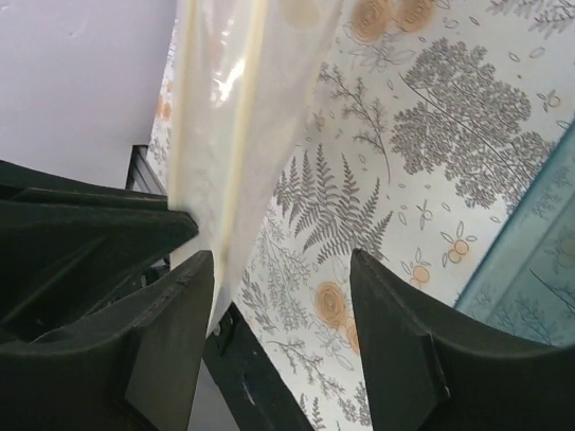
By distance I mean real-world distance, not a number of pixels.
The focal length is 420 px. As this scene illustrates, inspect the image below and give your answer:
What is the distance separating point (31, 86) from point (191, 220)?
22.16 inches

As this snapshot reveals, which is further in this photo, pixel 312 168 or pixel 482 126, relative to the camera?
pixel 312 168

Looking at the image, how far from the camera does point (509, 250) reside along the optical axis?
0.243 m

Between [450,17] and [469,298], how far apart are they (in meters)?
0.180

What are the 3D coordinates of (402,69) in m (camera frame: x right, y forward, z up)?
(0.083, 0.295, 0.105)

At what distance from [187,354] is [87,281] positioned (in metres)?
0.083

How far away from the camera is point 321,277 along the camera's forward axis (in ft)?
1.219

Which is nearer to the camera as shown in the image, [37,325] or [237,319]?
[37,325]

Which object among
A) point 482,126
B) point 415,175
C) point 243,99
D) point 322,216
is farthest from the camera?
point 322,216

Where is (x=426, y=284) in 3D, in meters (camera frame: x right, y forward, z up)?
(0.096, 0.288, -0.047)

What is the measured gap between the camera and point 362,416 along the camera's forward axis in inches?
13.35

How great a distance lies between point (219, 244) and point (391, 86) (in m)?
0.197

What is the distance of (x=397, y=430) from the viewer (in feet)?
0.292

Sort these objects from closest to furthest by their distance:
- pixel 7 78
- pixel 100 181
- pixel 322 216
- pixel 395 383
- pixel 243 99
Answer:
1. pixel 395 383
2. pixel 243 99
3. pixel 322 216
4. pixel 7 78
5. pixel 100 181

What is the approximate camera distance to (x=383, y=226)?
1.032 ft

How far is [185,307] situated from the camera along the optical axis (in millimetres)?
108

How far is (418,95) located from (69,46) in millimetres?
529

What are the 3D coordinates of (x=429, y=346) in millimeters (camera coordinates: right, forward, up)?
(24, 70, -22)

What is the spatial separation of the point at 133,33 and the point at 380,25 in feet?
1.494

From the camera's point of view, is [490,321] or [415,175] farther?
[415,175]

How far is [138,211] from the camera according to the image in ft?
0.551

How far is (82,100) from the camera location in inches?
25.18

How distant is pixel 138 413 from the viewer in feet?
0.246
